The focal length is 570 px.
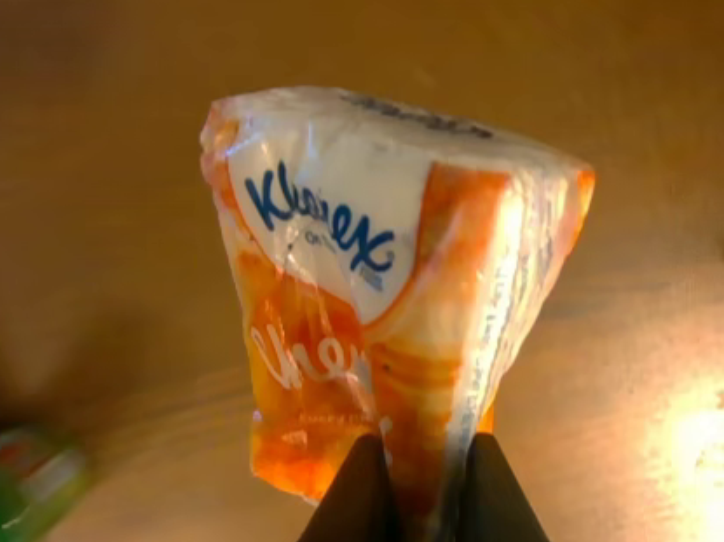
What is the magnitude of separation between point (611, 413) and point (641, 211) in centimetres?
12.8

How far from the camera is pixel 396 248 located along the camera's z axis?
75 millimetres

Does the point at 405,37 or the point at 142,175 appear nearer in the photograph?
the point at 405,37

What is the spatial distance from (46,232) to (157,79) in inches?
4.75

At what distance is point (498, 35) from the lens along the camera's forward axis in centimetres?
32.1

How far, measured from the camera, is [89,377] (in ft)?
1.262

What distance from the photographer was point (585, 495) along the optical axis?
14.00 inches

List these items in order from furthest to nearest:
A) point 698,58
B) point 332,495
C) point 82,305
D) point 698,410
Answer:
point 82,305 → point 698,410 → point 698,58 → point 332,495

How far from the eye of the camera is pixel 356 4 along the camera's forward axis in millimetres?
329

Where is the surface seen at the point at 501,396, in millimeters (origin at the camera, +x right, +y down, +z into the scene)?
(89, 79, 352)

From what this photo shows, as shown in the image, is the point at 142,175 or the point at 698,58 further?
the point at 142,175

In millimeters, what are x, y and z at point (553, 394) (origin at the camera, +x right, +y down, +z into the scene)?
(121, 78, 348)

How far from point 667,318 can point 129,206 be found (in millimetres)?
339

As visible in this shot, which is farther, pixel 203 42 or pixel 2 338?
pixel 2 338

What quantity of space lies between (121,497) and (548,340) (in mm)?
300

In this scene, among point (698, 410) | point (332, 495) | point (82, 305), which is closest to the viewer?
point (332, 495)

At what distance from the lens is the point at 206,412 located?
1.241 ft

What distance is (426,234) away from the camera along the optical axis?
7.3cm

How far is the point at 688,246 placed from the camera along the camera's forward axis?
1.063ft

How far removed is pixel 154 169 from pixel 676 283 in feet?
1.072

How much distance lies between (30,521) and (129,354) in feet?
0.338

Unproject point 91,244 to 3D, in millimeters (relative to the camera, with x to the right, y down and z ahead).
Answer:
(-168, -17, 371)

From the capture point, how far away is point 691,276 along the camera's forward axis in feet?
1.071
